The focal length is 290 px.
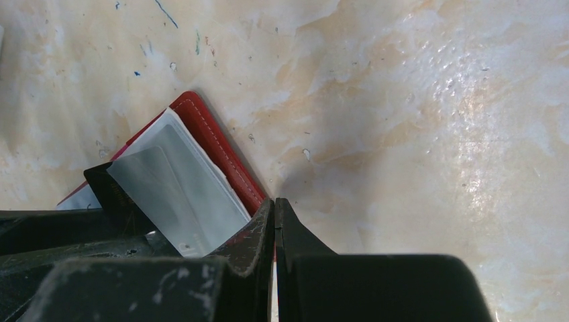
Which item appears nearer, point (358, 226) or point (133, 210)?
point (358, 226)

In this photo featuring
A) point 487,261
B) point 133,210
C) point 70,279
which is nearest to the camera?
point 70,279

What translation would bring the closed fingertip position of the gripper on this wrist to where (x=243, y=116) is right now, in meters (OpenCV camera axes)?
(-0.017, -0.044, 0.000)

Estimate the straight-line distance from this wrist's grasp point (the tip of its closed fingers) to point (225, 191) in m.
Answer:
0.031

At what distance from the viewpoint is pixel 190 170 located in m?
0.162

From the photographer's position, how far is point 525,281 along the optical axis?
128 millimetres

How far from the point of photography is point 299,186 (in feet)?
0.494

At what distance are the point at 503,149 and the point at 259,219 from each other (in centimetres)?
10.2

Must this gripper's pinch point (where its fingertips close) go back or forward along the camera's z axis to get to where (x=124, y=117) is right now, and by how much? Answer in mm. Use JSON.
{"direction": "forward", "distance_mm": 26}

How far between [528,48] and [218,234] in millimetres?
165

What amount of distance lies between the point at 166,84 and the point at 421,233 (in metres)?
0.152

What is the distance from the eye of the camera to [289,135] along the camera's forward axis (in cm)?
14.4

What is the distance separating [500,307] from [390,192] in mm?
75

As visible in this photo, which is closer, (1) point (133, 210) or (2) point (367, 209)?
(2) point (367, 209)

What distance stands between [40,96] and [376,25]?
0.216 metres

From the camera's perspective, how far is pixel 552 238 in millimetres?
120

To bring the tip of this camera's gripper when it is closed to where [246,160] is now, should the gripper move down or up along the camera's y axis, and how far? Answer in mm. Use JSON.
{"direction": "up", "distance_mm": 22}

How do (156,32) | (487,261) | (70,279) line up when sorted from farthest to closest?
1. (156,32)
2. (487,261)
3. (70,279)

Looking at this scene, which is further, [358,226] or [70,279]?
[358,226]

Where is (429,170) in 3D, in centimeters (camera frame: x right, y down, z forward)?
(6.4, 0.4, 12.8)

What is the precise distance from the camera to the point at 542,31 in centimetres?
10.1

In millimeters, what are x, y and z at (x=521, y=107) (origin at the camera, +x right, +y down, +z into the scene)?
(91, -21, 110)

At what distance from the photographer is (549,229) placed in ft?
0.390

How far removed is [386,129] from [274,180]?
62 mm

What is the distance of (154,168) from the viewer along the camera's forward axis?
0.166 metres

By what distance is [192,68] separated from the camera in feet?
0.493

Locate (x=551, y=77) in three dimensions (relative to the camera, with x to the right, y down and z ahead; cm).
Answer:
(9.7, -3.1, 10.4)
